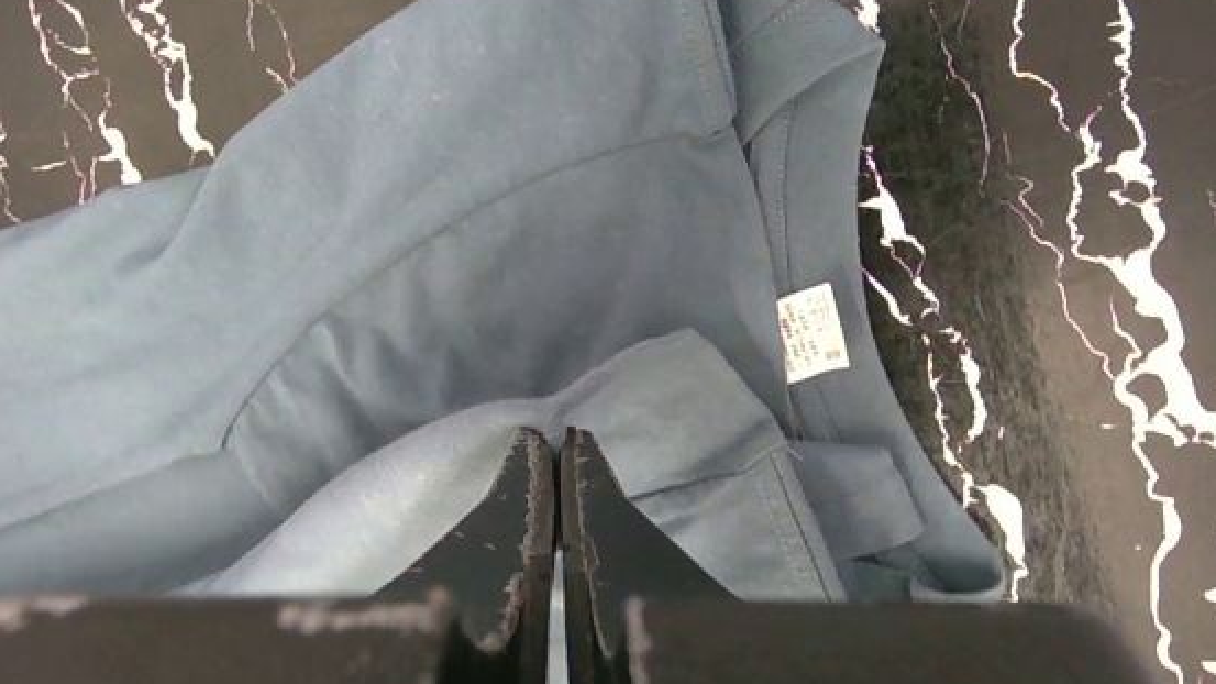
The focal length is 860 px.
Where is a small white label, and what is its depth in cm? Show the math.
Position in the image: (812, 333)
Opposite edges: (799, 291), (819, 372)
Apparent size = sqrt((819 - 799)^2 + (372 - 291)^2) = 83 px
Actual size ≈ 2.6 cm
Depth = focal length * actual size / apparent size = 860 * 2.6 / 83 = 26.9 cm
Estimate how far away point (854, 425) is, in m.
0.267
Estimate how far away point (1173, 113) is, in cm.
23.4
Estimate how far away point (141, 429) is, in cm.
33.1
